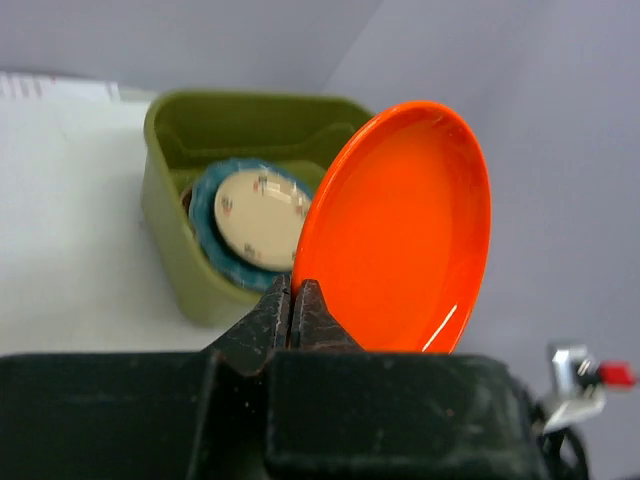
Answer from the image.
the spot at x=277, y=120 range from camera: 59 cm.
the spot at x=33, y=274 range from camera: 44 cm.
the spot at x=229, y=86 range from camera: 74 cm.
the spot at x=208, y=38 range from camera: 63 cm.
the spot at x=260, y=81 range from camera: 77 cm.
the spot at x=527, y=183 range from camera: 57 cm.
